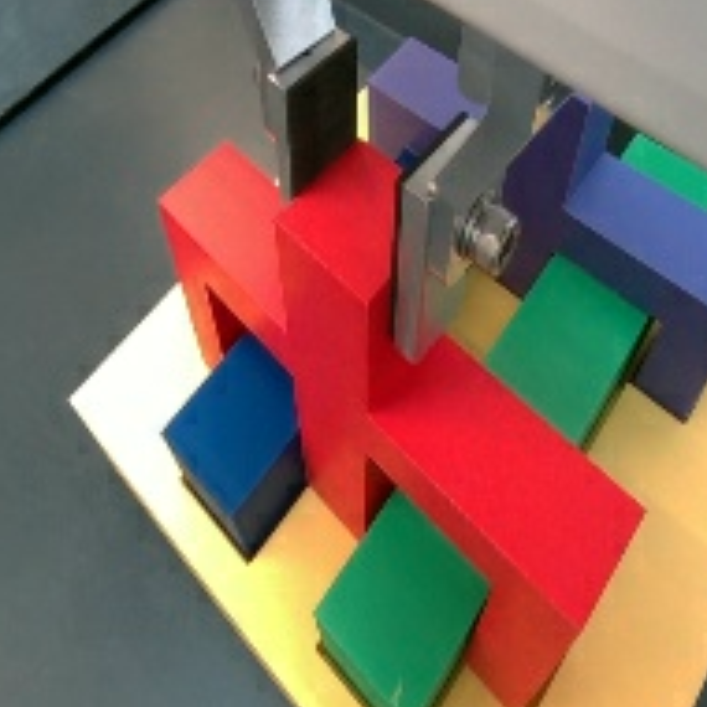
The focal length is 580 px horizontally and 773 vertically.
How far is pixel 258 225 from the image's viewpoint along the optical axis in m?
0.182

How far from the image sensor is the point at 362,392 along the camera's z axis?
0.149 meters

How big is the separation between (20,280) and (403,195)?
30.3 centimetres

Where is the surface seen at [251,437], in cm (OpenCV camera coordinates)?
(-3.4, 2.1, 19.2)

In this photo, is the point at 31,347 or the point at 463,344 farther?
the point at 31,347

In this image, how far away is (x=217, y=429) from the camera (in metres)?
0.194

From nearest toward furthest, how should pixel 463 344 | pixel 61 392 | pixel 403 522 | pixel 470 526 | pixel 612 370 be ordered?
pixel 470 526 < pixel 403 522 < pixel 612 370 < pixel 463 344 < pixel 61 392

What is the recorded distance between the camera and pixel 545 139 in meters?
0.202

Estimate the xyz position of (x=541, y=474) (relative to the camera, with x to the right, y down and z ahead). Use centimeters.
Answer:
(4.5, 2.2, 14.1)

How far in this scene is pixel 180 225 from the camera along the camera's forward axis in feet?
0.598

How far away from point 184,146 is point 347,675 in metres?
0.290

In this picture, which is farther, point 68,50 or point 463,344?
point 68,50

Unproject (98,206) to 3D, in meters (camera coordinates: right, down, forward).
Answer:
(-0.160, -0.069, 0.362)

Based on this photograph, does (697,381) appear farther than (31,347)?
No

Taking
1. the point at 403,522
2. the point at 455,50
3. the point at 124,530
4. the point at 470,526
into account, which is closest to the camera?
the point at 470,526

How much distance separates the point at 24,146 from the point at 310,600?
33.3 centimetres

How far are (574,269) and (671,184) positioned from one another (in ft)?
0.176

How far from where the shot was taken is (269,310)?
0.168m

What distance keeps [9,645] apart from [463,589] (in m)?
0.208

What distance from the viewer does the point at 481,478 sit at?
0.461ft

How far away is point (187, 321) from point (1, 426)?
12.8 centimetres

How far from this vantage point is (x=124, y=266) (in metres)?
0.340

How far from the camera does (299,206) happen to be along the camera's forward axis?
0.474ft
